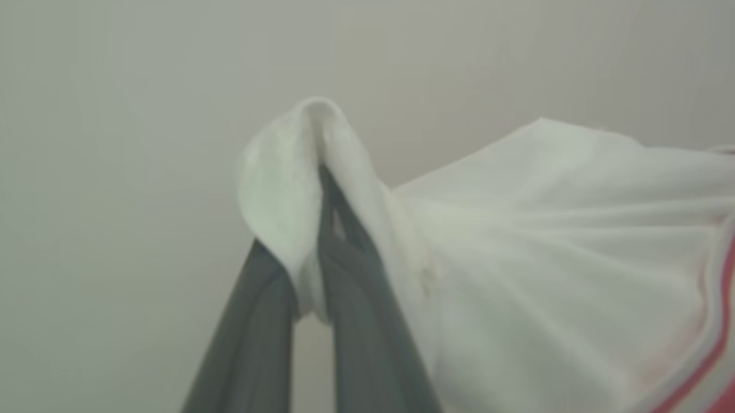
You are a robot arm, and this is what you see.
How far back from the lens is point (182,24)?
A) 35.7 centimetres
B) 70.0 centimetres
A)
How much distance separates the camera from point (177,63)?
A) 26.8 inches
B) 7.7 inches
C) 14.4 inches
C)
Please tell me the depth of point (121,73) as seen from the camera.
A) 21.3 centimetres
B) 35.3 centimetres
B)
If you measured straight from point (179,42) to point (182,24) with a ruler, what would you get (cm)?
1.5 centimetres.
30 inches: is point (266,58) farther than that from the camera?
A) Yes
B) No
B)
